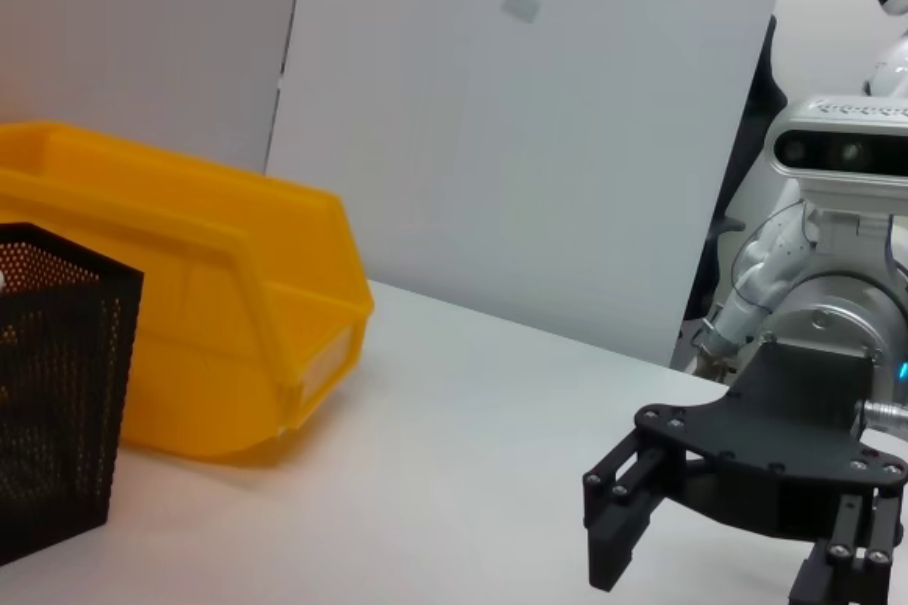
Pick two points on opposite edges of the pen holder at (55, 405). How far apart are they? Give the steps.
Real size ≈ 11.7 cm
Edges: (71, 243), (71, 536)
Apparent size = 536 - 243 = 293 px
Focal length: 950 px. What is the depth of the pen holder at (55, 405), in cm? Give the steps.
Depth = focal length · real size / apparent size = 950 · 11.7 / 293 = 37.9 cm
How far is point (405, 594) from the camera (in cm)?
39.8
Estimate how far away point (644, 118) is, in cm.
80.8
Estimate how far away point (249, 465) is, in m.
0.474
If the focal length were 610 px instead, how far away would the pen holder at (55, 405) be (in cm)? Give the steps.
Depth = focal length · real size / apparent size = 610 · 11.7 / 293 = 24.4 cm
